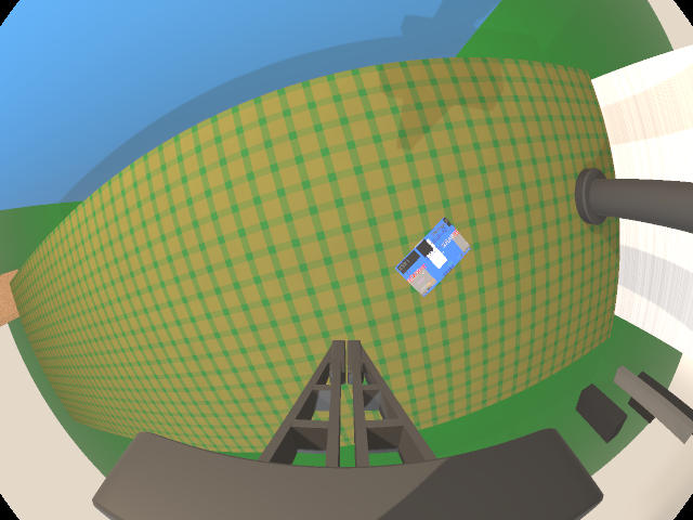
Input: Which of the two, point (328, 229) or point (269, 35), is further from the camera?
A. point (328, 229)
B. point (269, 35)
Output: B.
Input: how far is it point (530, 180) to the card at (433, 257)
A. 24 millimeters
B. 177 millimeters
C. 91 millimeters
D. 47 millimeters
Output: B.
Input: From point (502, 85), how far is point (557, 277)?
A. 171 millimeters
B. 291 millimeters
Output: B.
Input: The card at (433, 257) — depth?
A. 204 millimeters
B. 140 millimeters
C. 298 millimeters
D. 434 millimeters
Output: C.
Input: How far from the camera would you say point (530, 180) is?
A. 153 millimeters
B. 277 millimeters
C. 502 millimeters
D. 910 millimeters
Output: B.
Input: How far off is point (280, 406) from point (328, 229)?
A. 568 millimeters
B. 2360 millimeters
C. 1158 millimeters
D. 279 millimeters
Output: D.
